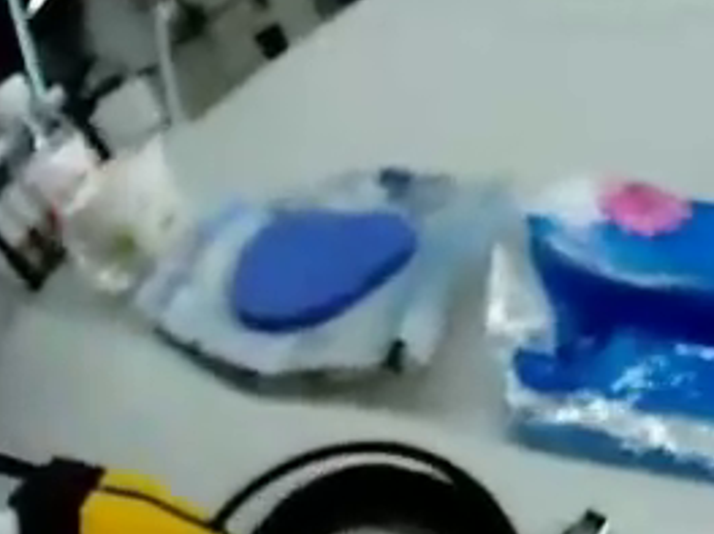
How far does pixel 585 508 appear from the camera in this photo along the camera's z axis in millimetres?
129

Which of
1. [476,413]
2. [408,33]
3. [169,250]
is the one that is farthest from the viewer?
[408,33]

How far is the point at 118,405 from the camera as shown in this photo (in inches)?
11.49

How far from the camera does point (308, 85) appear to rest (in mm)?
575

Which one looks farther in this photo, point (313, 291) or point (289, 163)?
point (289, 163)

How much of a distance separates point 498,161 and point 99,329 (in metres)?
0.29

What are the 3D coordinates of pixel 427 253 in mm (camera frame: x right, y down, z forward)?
(29, -6, 236)

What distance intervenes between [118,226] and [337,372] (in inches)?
7.46

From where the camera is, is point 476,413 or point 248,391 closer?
point 476,413

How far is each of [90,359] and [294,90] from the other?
13.71 inches

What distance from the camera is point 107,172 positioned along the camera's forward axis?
14.41 inches

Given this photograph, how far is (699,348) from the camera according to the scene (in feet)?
0.45

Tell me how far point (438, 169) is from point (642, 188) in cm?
12.0

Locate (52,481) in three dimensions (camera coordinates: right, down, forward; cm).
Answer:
(-8.9, 5.4, 13.8)

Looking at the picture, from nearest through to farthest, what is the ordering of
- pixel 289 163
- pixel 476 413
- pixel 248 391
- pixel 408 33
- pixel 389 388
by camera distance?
pixel 476 413, pixel 389 388, pixel 248 391, pixel 289 163, pixel 408 33

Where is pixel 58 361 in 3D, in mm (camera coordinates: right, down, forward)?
(-229, 60, 389)

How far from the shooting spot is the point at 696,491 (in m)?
0.12

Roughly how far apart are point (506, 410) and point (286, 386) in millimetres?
96

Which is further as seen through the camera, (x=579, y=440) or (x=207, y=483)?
(x=207, y=483)

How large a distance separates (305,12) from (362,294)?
4158mm

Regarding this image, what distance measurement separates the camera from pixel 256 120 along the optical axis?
56.0 cm

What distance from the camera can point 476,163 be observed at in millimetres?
287

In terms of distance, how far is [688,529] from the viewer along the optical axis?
4.34 inches
